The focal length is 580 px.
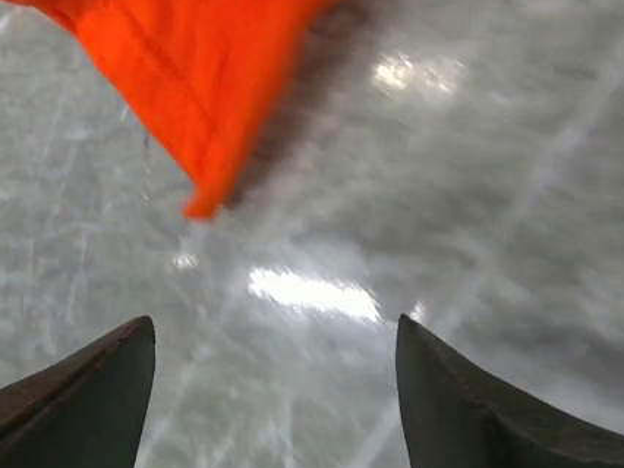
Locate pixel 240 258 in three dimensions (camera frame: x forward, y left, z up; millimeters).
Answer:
(231, 29, -10)

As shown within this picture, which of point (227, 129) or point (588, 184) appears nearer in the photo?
point (588, 184)

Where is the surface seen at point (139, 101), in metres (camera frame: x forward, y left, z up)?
(0.233, 0.070, 0.053)

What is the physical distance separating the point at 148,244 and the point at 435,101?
0.13 m

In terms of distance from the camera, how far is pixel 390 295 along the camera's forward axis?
20.9 centimetres

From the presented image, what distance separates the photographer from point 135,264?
0.825 ft

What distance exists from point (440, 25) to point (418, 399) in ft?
0.41

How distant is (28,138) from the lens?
0.27m

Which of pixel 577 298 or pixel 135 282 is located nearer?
pixel 577 298

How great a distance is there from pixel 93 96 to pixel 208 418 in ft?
0.49

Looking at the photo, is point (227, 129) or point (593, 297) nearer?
point (593, 297)

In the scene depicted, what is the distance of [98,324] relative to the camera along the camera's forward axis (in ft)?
0.87

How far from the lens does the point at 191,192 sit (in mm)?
236

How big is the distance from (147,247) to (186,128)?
5.6 cm

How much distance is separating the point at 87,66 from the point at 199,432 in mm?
167

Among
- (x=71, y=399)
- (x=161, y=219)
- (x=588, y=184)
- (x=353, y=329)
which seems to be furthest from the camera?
(x=161, y=219)

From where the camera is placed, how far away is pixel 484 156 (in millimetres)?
191

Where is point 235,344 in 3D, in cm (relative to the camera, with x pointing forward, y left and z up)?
(23.7, 3.2, -4.6)

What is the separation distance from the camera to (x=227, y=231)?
0.23 m

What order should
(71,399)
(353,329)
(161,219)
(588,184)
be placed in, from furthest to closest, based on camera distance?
(161,219) → (353,329) → (588,184) → (71,399)

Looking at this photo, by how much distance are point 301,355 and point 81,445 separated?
0.13 m

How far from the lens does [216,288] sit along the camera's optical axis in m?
0.24

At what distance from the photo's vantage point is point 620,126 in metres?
0.18
